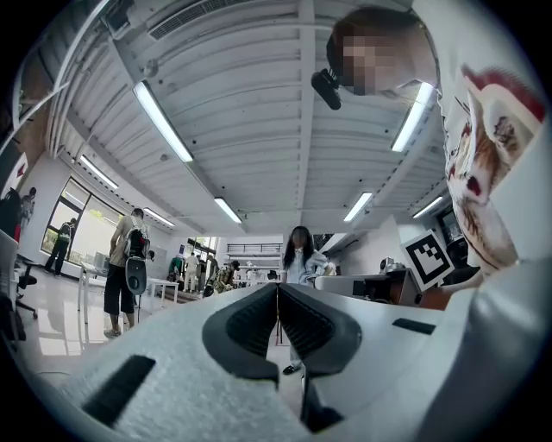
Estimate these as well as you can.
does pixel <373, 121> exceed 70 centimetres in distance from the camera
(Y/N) Y
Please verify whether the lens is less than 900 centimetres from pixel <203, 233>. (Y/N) Y
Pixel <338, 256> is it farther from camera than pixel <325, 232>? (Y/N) Y
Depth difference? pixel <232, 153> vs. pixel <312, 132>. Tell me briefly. Something like 32 centimetres.
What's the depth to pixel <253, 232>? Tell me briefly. Maybe 510 centimetres.
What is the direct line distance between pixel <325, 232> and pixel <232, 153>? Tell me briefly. They're about 412 centimetres apart.
